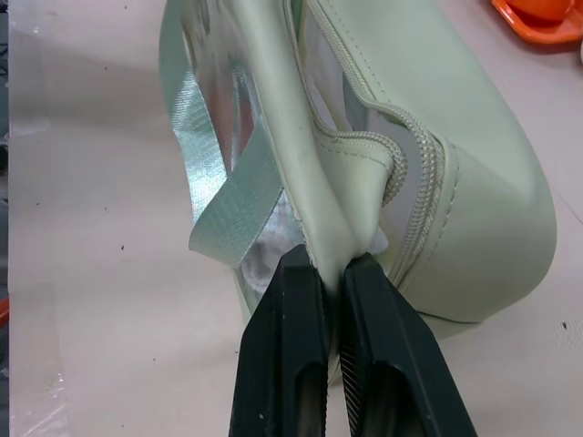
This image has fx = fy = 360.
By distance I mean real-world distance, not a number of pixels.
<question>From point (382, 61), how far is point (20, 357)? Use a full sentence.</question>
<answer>The estimated distance from point (20, 357) to point (382, 61) is 239 millimetres.</answer>
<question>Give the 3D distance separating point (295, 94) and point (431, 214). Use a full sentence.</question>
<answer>As the crow flies, point (295, 94) to point (431, 214) is 45 millimetres.</answer>
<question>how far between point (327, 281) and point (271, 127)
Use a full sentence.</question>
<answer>The segment joining point (327, 281) and point (271, 127) has a length of 37 millimetres.</answer>
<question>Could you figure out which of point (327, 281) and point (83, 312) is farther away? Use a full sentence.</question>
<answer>Of the two, point (327, 281) and point (83, 312), the farther is point (83, 312).</answer>
